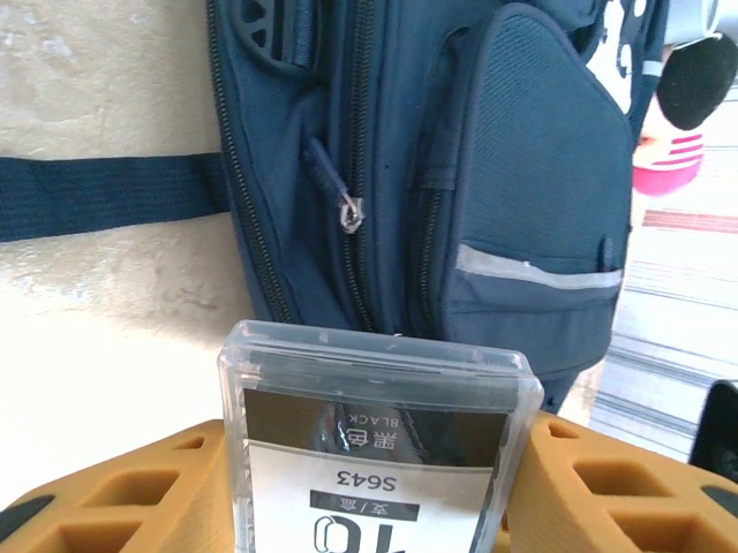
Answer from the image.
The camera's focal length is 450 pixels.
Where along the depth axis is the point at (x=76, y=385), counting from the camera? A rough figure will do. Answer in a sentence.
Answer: The camera sees the point at (x=76, y=385) at a depth of 6 in.
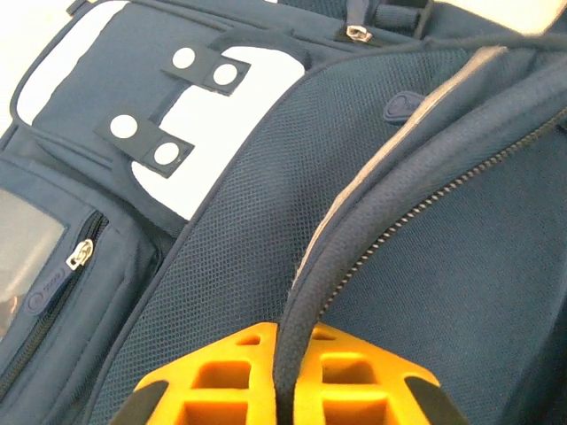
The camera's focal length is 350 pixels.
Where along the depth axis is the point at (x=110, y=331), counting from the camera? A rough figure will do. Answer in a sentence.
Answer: The camera sees the point at (x=110, y=331) at a depth of 6 in.
